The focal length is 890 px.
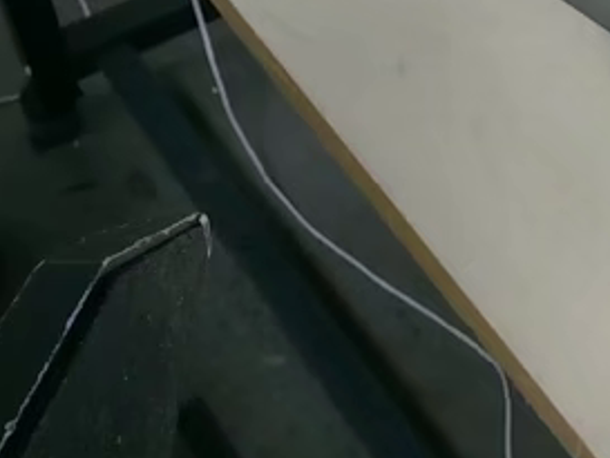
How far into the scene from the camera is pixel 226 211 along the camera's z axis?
938mm

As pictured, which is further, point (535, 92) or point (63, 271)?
point (535, 92)

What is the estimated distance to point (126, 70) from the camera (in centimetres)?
101.0

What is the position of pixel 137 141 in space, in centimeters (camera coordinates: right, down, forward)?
(-18.7, -10.1, 102.5)

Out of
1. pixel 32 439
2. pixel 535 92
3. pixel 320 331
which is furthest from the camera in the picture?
pixel 320 331

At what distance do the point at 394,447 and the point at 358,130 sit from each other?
63.3cm

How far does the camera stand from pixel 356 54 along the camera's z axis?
265mm

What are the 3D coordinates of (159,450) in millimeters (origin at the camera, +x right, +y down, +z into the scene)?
(-14, 21, 88)

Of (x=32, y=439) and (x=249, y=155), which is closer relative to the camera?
(x=32, y=439)

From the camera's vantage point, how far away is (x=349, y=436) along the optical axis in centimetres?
86.4

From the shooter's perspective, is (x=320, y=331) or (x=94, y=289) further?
(x=320, y=331)

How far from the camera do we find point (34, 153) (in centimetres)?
102.2

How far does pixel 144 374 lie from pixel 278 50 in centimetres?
19.4

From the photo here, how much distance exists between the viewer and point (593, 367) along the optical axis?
21.7 cm

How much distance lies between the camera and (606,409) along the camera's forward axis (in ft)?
0.694

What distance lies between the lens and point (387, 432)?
843 millimetres

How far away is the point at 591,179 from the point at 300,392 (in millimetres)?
670

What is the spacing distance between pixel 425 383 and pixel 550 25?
64.6cm

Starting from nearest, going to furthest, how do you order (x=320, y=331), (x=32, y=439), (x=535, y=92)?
(x=32, y=439) → (x=535, y=92) → (x=320, y=331)

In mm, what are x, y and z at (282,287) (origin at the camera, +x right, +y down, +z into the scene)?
(-19, 57, 905)

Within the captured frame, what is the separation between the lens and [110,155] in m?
1.018

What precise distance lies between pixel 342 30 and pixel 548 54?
0.212ft

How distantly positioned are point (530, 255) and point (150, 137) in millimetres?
786
